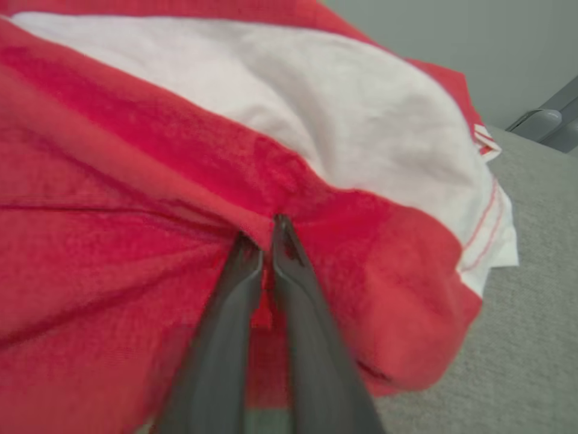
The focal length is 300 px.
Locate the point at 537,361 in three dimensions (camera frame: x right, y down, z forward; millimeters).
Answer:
(98, 57, 122)

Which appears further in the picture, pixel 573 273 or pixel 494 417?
pixel 573 273

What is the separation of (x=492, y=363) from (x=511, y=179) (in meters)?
0.108

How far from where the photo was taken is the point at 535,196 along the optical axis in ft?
0.563

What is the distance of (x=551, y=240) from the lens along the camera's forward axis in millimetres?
156

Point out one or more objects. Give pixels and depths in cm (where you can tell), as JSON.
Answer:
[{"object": "slanted grey bar", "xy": [577, 102], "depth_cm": 42.0}, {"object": "garment", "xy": [53, 242]}]

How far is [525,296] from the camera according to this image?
13.5cm

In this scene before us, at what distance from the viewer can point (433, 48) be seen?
1.310 ft

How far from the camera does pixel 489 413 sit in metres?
0.109

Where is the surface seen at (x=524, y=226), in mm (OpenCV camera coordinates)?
(118, 5, 156)

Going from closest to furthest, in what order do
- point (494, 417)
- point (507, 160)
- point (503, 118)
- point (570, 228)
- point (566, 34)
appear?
1. point (494, 417)
2. point (570, 228)
3. point (507, 160)
4. point (566, 34)
5. point (503, 118)

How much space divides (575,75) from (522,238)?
0.398 m

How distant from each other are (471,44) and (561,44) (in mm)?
99

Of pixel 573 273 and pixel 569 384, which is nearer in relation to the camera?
pixel 569 384

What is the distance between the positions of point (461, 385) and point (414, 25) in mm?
422

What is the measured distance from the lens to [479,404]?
0.360ft

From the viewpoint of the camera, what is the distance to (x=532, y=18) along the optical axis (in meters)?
0.346

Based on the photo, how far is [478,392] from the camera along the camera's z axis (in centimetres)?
11.2
